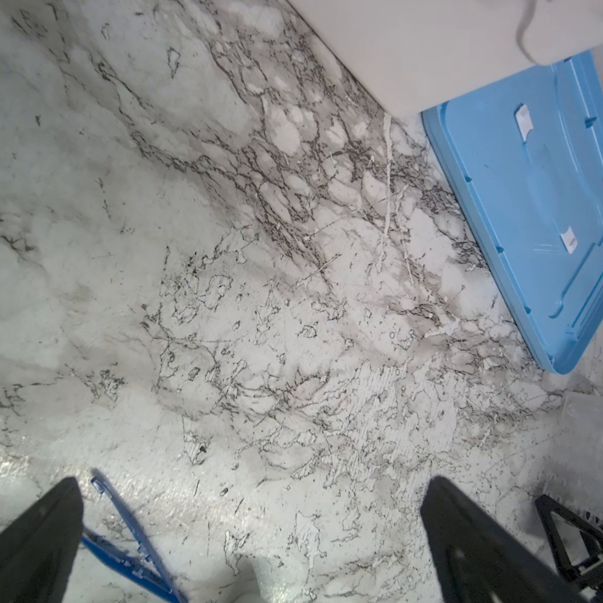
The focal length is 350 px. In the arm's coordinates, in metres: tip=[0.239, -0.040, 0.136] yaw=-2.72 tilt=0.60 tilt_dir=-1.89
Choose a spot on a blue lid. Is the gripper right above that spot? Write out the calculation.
Blue lid: at (543, 186)
Spot straight below the gripper: (155, 381)
Error right in the image ≈ 0.399 m
Error up in the image ≈ 0.152 m
Image right, in the arm's axes = (cos(yaw), sin(yaw)) = (cos(-2.72), sin(-2.72)) = (-0.912, -0.409)
Image up, in the arm's axes = (-sin(yaw), cos(yaw)) = (0.409, -0.912)
Move = error right * image right + error up * image up = 0.399 * (-0.912, -0.409) + 0.152 * (0.409, -0.912) = (-0.302, -0.302) m
Goal = tip + move = (0.239, -0.040) + (-0.302, -0.302) = (-0.063, -0.342) m
Length of the move = sqrt((-0.302)^2 + (-0.302)^2) = 0.427 m
Lined up (within 0.02 m)? 0.427 >= 0.02, so no
